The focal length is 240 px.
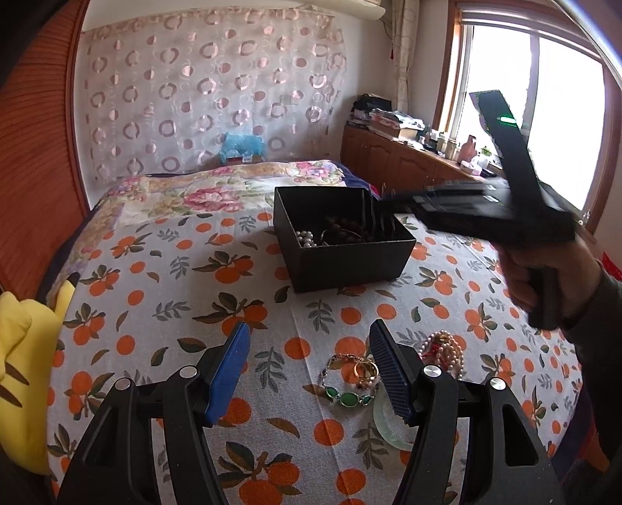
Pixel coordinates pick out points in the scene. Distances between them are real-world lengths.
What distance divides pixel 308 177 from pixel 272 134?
887mm

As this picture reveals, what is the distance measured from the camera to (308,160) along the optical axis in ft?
6.823

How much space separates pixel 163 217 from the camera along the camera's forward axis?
0.836 m

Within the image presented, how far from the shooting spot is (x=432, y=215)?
0.501ft

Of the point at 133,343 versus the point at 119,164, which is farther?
the point at 119,164

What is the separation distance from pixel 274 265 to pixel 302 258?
0.067m

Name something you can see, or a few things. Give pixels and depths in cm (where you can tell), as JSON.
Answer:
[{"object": "gold ring", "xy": [366, 371]}, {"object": "flowered quilt", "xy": [202, 194], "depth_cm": 101.8}, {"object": "yellow plush toy", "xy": [20, 365]}, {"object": "pearl strand", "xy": [445, 350]}, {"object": "wooden headboard", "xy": [35, 163]}, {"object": "wooden cabinet", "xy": [397, 163], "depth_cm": 158.3}]

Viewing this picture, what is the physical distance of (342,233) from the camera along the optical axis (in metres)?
0.300

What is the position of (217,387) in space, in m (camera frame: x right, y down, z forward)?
(-0.032, 0.042, 0.070)

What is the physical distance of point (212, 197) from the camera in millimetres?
1005

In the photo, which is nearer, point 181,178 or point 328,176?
point 181,178

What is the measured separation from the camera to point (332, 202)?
311 millimetres

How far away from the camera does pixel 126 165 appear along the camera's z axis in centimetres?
140.3

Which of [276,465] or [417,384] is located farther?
[276,465]

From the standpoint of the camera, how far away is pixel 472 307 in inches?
9.66

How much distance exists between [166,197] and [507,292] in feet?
4.196

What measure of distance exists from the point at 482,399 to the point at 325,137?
229.7 cm

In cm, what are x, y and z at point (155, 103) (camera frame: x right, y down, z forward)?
(-118.9, -123.2, 122.9)
